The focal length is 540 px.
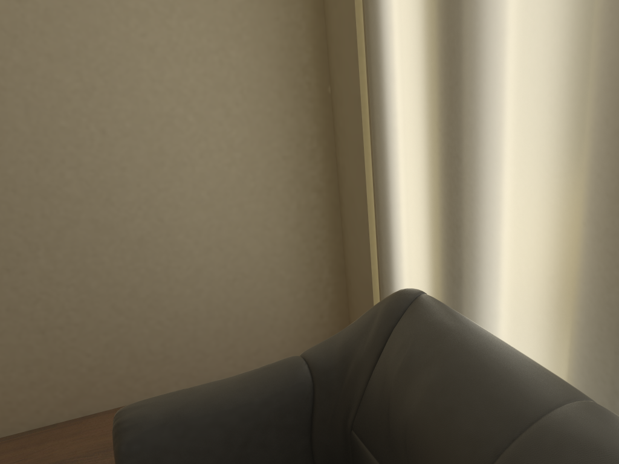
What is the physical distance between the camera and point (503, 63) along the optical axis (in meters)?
1.21

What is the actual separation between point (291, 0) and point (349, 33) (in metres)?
0.35

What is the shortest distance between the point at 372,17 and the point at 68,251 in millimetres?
1535

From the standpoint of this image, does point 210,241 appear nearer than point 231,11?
No

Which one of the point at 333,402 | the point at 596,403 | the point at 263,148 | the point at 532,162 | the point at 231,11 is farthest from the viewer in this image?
the point at 263,148

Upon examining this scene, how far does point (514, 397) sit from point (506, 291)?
0.46 meters

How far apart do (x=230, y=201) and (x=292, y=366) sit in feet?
3.52

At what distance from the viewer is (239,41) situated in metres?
2.22

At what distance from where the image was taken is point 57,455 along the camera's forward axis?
88.8 inches

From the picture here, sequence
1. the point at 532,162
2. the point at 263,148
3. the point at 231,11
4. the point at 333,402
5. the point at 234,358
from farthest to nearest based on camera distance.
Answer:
the point at 234,358 → the point at 263,148 → the point at 231,11 → the point at 333,402 → the point at 532,162

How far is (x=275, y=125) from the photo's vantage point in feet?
7.78

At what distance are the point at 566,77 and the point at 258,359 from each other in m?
2.04

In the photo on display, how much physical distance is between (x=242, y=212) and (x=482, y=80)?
1.38 metres

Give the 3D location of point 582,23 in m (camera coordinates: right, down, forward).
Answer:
(0.50, -0.38, 0.98)

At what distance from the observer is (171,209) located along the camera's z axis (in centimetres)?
234

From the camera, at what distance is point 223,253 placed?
97.2 inches

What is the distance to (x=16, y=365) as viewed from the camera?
2330mm

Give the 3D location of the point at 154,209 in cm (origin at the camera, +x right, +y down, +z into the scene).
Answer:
(-67, -10, 232)

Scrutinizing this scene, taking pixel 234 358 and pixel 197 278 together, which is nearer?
pixel 197 278

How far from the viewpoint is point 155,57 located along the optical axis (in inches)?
84.5

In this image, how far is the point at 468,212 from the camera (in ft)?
4.82

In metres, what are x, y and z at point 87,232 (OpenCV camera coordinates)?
(-0.94, 0.00, 2.26)

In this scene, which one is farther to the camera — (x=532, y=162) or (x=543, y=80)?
(x=532, y=162)
